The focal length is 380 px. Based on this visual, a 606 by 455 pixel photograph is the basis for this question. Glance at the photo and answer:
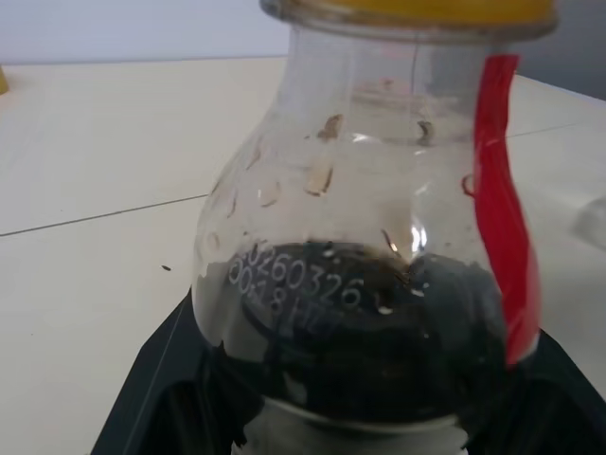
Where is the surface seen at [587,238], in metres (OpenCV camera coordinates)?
(0.198, 0.006, 0.262)

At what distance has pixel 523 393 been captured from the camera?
0.067 m

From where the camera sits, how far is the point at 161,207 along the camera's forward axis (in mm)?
244

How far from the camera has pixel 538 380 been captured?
0.065 meters

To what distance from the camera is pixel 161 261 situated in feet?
0.673

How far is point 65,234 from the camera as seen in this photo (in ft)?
0.717

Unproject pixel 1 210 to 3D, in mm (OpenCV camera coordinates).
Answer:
(-190, -12, 231)

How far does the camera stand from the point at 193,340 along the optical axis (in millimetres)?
68

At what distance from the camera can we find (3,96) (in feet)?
1.273

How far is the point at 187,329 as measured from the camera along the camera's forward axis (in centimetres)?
7.0

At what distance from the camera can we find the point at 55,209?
23.6 centimetres

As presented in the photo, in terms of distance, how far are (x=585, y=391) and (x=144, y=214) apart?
0.765ft

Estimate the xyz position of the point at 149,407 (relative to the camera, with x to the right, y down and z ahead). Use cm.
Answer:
(-2.4, 2.7, 5.7)
